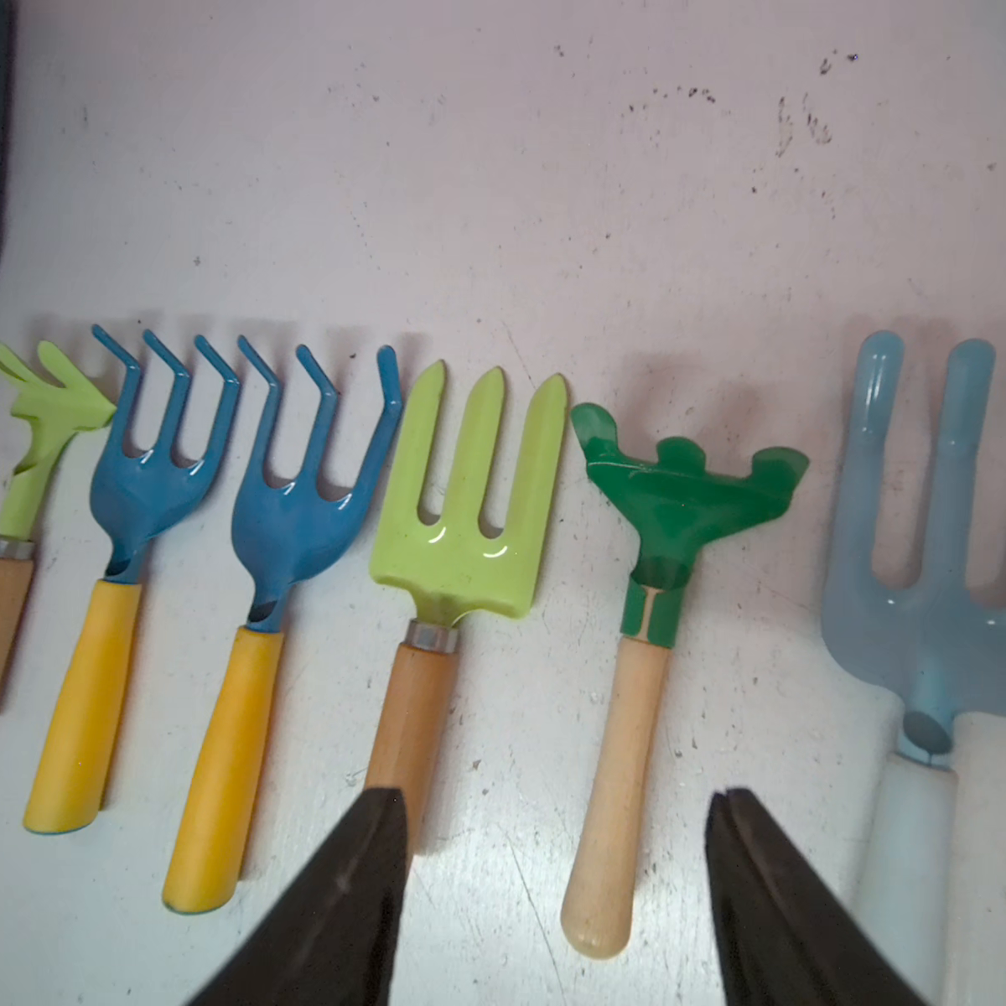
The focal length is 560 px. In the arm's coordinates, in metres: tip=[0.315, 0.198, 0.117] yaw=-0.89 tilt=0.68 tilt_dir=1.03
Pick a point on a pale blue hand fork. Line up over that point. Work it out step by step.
Pale blue hand fork: pixel (966, 658)
Spot straight below the gripper: (647, 723)
Error right in the image: about 0.093 m
Error up in the image: about 0.021 m
Image right, in the arm's axes = (cos(yaw), sin(yaw)) = (cos(-0.89), sin(-0.89)) = (0.629, -0.777)
Image up, in the arm's axes = (-sin(yaw), cos(yaw)) = (0.777, 0.629)
Move = error right * image right + error up * image up = 0.093 * (0.629, -0.777) + 0.021 * (0.777, 0.629) = (0.075, -0.059) m
Target = tip + move = (0.315, 0.198) + (0.075, -0.059) = (0.390, 0.139) m
Distance to move = sqrt(0.075^2 + (-0.059)^2) = 0.095 m
Already lined up (within 0.02 m)? 0.095 >= 0.02, so no
